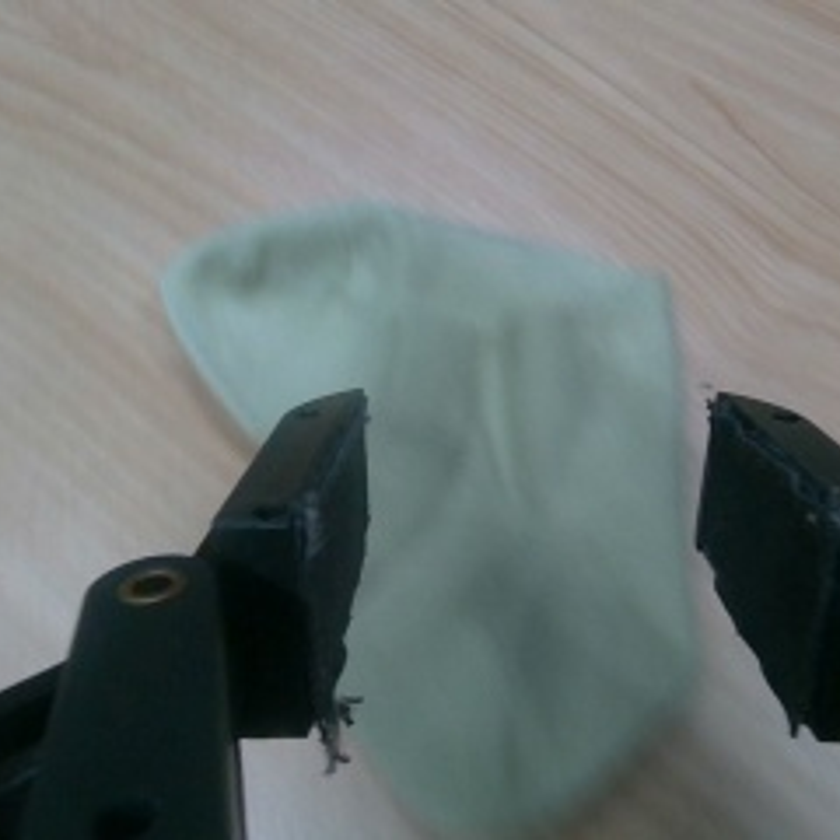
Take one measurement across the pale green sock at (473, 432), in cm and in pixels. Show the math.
Actual size ≈ 13.1 cm
Endpoints: (375, 208), (619, 762)
Size in the image = √((619 - 375)² + (762 - 208)²) = 605 px
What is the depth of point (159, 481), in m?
0.157
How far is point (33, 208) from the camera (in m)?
0.185
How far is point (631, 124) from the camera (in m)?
0.194
